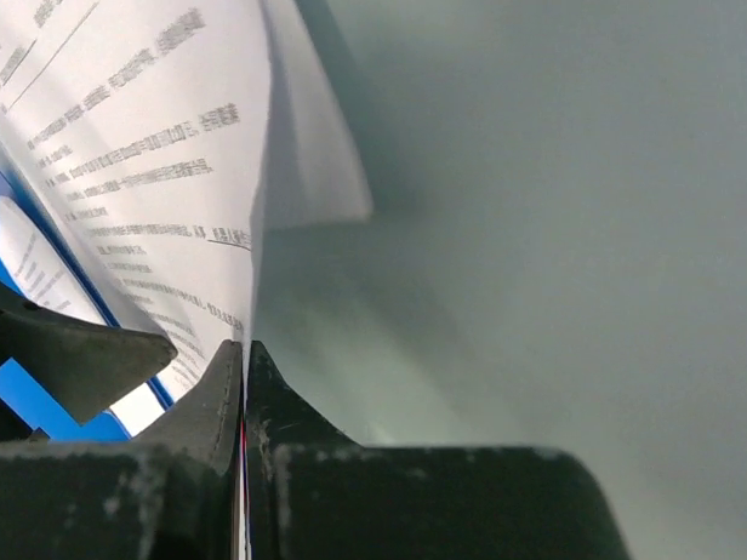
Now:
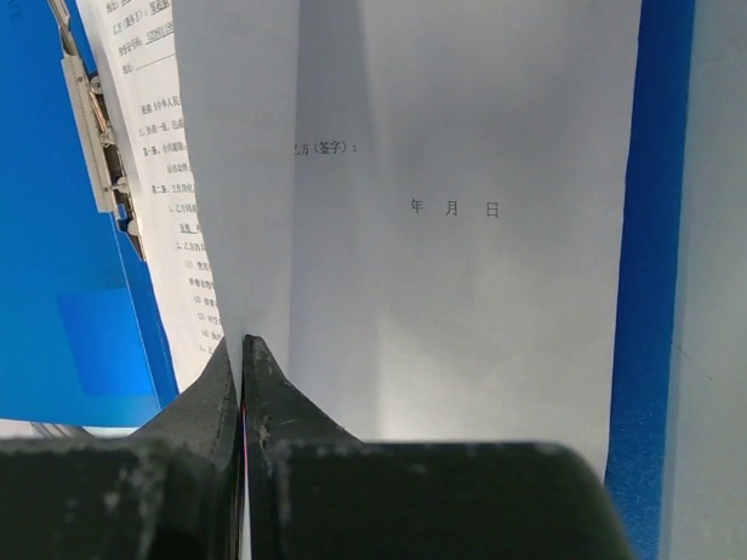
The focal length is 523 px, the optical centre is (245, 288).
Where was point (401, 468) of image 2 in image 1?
on the gripper
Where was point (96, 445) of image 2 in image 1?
on the gripper
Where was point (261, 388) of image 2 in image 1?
on the gripper
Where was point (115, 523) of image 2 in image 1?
on the gripper
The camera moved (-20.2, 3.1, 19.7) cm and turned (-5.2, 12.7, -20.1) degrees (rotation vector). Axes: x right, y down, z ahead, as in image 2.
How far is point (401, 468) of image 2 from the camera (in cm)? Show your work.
Same point in image 1: it moves with the camera, so can't triangulate
Depth by eye ≈ 3.3 cm
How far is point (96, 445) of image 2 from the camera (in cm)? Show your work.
Same point in image 1: it moves with the camera, so can't triangulate
Depth by eye ≈ 3.4 cm
